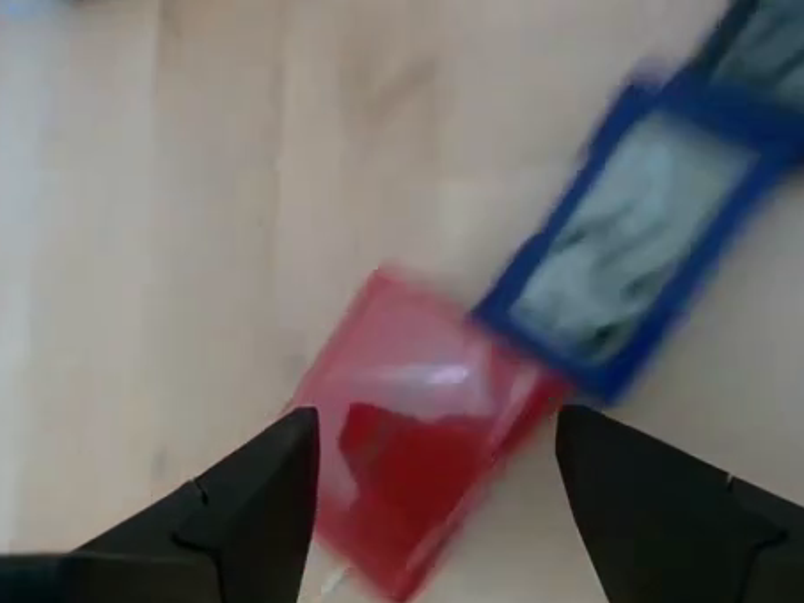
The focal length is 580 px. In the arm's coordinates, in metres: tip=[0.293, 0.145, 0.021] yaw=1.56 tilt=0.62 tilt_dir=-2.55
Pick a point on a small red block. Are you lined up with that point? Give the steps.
Small red block: pixel (421, 442)
Spot straight below the gripper: (441, 425)
Error right in the image ≈ -0.004 m
Error up in the image ≈ -0.003 m
Image right, in the arm's axes = (cos(yaw), sin(yaw)) = (cos(1.56), sin(1.56)) = (0.011, 1.000)
Image up, in the arm's axes = (-sin(yaw), cos(yaw)) = (-1.000, 0.011)
Move = error right × image right + error up × image up = -0.004 × (0.011, 1.000) + (-0.003) × (-1.000, 0.011) = (0.003, -0.004) m
Goal = tip + move = (0.293, 0.145) + (0.003, -0.004) = (0.296, 0.141) m
Distance to move = √(0.003² + (-0.004)²) = 0.005 m
Lined up (within 0.02 m)? 0.005 < 0.02, so yes
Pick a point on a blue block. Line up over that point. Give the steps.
Blue block: pixel (636, 249)
Spot straight below the gripper: (441, 425)
Error right in the image ≈ 0.039 m
Error up in the image ≈ 0.035 m
Image right, in the arm's axes = (cos(yaw), sin(yaw)) = (cos(1.56), sin(1.56)) = (0.011, 1.000)
Image up, in the arm's axes = (-sin(yaw), cos(yaw)) = (-1.000, 0.011)
Move = error right × image right + error up × image up = 0.039 × (0.011, 1.000) + 0.035 × (-1.000, 0.011) = (-0.035, 0.039) m
Goal = tip + move = (0.293, 0.145) + (-0.035, 0.039) = (0.258, 0.184) m
Distance to move = √((-0.035)² + 0.039²) = 0.052 m
Already lined up (within 0.02 m)? 0.052 ≥ 0.02, so no
